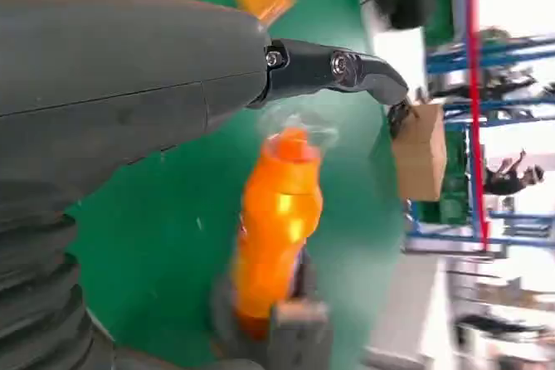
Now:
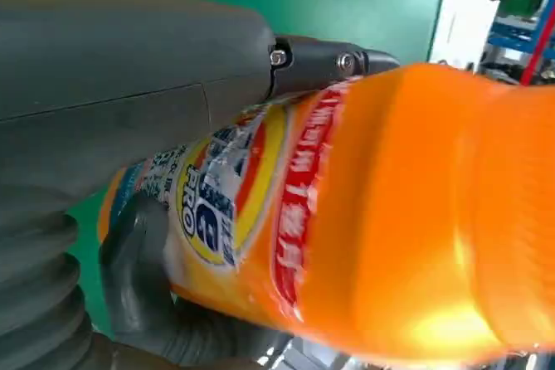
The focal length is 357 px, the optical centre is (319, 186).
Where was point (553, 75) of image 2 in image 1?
[498, 83]
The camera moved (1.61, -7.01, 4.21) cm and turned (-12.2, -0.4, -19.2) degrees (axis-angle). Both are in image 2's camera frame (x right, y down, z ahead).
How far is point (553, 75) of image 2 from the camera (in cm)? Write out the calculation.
In image 1: (498, 83)
Lens distortion: small
Corrected for the turn = (498, 83) rotated by (12.2, 0.4, 19.2) degrees = (553, 68)
Parallax in y = 68 - 75 = -7 px, too small to triangulate
Depth ≈ 310.6 cm
